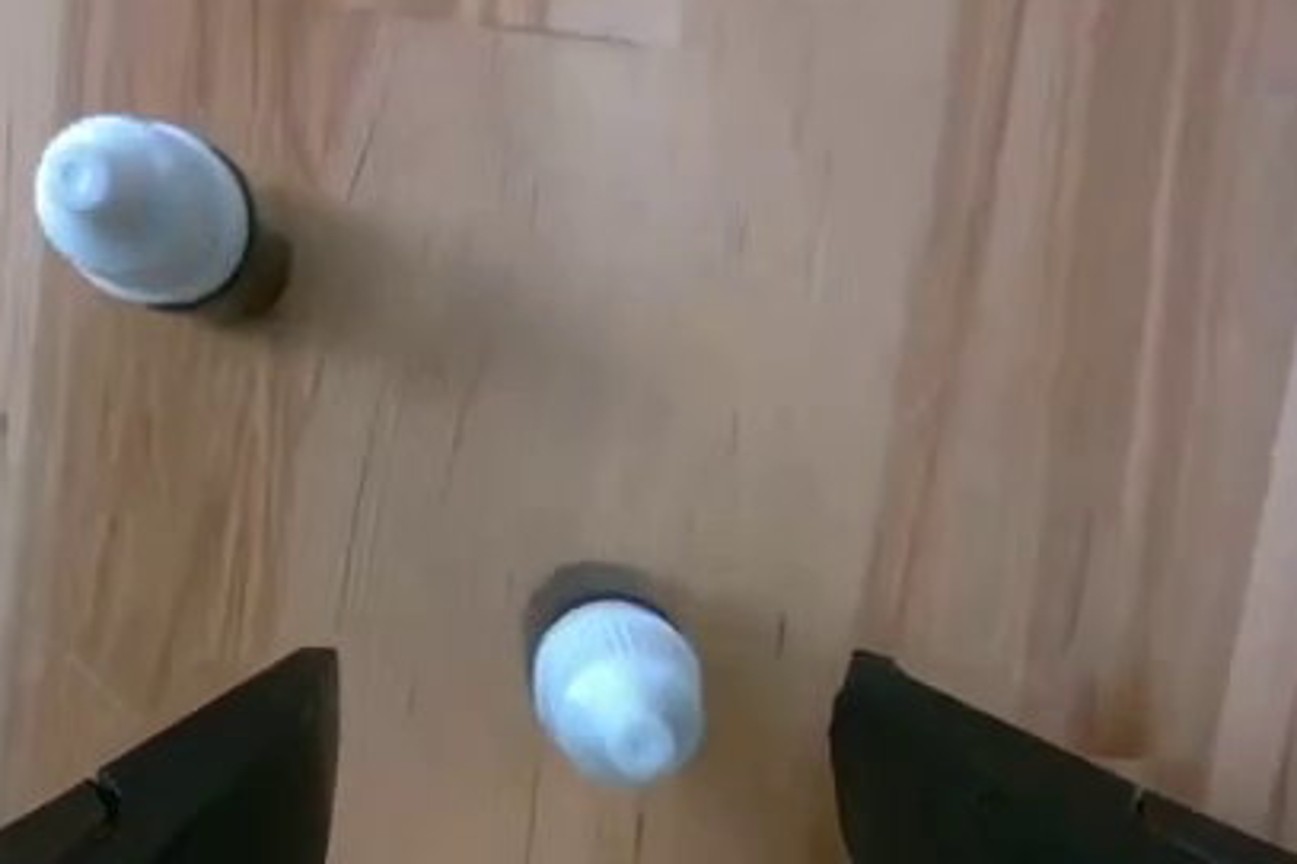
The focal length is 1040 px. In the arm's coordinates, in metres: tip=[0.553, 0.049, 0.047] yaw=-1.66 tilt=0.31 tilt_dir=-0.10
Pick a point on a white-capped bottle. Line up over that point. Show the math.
White-capped bottle: at (619, 687)
Where the gripper would land: (606, 708)
Error right in the image ≈ 0.000 m
Error up in the image ≈ 0.005 m
Image right, in the arm's axes = (cos(yaw), sin(yaw)) = (cos(-1.66), sin(-1.66)) = (-0.089, -0.996)
Image up, in the arm's axes = (-sin(yaw), cos(yaw)) = (0.996, -0.089)
Move = error right · image right + error up · image up = 0.000 · (-0.089, -0.996) + 0.005 · (0.996, -0.089) = (0.005, 0.000) m
Target = tip + move = (0.553, 0.049) + (0.005, 0.000) = (0.558, 0.049) m
Length of the move = √(0.005² + 0.000²) = 0.005 m
Lined up already (within 0.02 m)? 0.005 < 0.02, so yes
